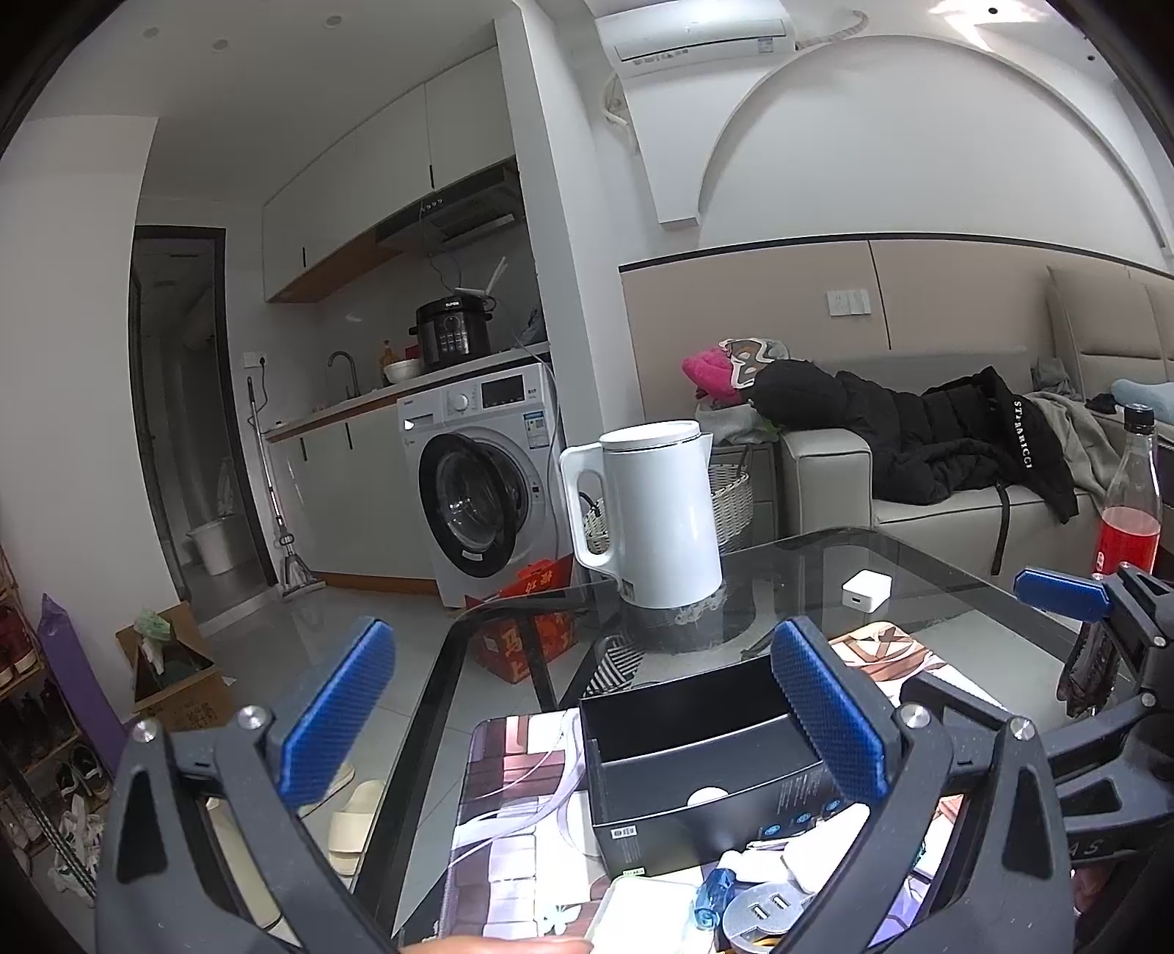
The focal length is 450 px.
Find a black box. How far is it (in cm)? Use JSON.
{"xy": [658, 743], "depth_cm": 31.2}
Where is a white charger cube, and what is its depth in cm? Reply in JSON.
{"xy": [866, 591], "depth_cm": 43.5}
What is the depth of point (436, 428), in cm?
145.7
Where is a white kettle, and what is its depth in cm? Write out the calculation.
Location: (662, 558)
Opposite edges: (570, 522), (713, 511)
Span in the image = √((713 - 570)² + (522 - 511)²) = 143 px
Physical span ≈ 18.5 cm
Depth = focal length × physical span / span in the image = 450 × 18.5 / 143 = 58.2 cm
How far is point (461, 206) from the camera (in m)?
1.540
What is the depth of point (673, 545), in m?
0.549
